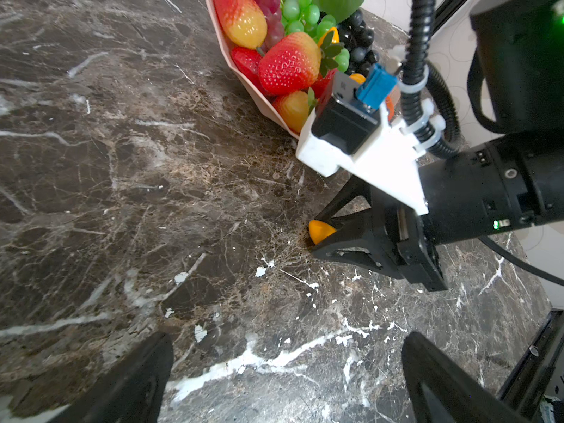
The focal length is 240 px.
Could you tell me how far apart the desk located at x=97, y=183 and pixel x=377, y=233 really are? Answer: ~201 mm
Could you tell me how far apart pixel x=220, y=161 and pixel x=195, y=98 really are? Answer: ~69 mm
Could you tell me how far apart pixel x=128, y=116 and pixel x=92, y=189 really are? Answer: ~67 mm
Could you tell me how far apart pixel x=73, y=279 and pixel x=219, y=350 really are? Answer: ~103 mm
Camera-to-desk located at x=97, y=183 range? Answer: ~174 mm
